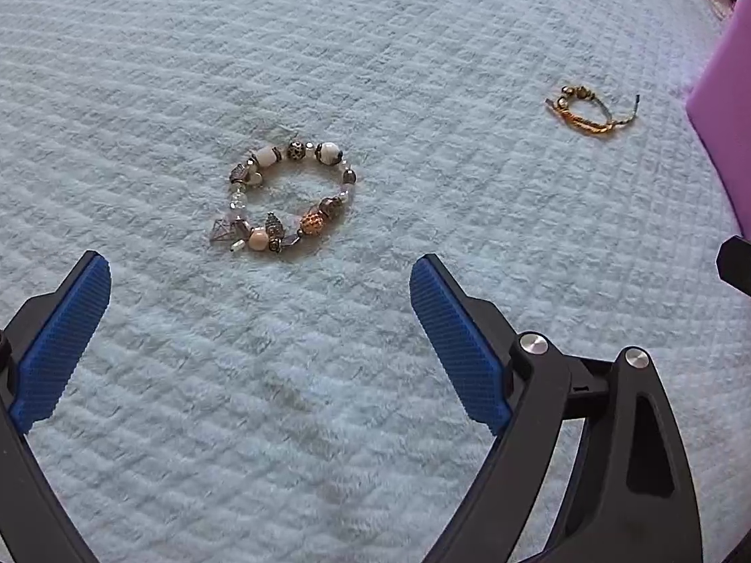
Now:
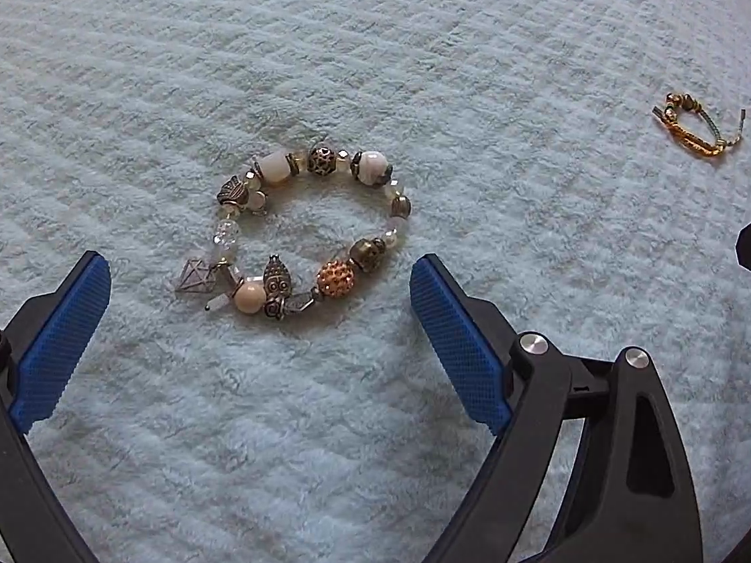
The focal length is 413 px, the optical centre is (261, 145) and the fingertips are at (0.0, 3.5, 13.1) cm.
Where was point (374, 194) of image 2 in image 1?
[331, 169]
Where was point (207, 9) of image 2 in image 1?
[201, 42]
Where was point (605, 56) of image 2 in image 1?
[508, 61]
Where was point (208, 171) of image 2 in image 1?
[220, 162]
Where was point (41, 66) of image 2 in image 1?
[70, 89]
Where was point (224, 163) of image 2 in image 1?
[230, 155]
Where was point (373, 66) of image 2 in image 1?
[326, 83]
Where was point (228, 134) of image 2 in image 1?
[231, 136]
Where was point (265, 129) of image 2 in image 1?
[256, 131]
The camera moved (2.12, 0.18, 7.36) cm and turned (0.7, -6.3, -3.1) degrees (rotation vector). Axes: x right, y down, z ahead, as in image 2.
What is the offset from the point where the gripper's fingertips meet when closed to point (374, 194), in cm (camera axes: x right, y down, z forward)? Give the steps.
Same point in image 1: (331, 169)
Lens distortion: small
Corrected for the turn = (331, 169) rotated by (-0.7, 6.3, 3.1) degrees = (377, 180)
Disparity in y = 180 - 194 = -14 px
Pixels from centre = 180 - 145 = 35 px
Depth = (focal length × move down - pixels from centre × move ahead) / disparity = (413 × 0.18 - 35 × 7.36) / (-14) = (74.34 - 257.6) / (-14) = -183.26 / (-14) = 13.1 cm
Right of the camera = (x - centre x) × depth / focal length = (374 - 261) × 13.1 / 413 = 3.6 cm
Down from the camera = (y - centre y) × depth / focal length = (194 - 145) × 13.1 / 413 = 1.6 cm
From the fingertips = (right, down, depth) - fingertips = (3.6, 1.6, 13.1) - (0.0, 3.5, 13.1) = (3.6, -1.9, 0.0) cm
Between the fingers? no
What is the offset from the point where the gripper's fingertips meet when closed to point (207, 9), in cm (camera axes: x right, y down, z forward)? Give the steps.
Same point in image 1: (201, 42)
Lens distortion: small
Corrected for the turn = (201, 42) rotated by (-0.7, 6.3, 3.1) degrees = (252, 46)
Disparity in x = 252 - 207 = 45 px
Pixels from centre = 252 - 261 = -9 px
Depth = (focal length × move right - pixels from centre × move ahead) / disparity = (413 × 2.12 - (-9) × 7.36) / 45 = (875.56 - (-66.24)) / 45 = 941.8 / 45 = 20.9 cm
Right of the camera ≈ -2.9 cm
Down from the camera ≈ -7.2 cm
From the fingertips = (right, down, depth) - fingertips = (-2.9, -7.2, 20.9) - (0.0, 3.5, 13.1) = (-2.9, -10.7, 7.8) cm
Between the fingers? no
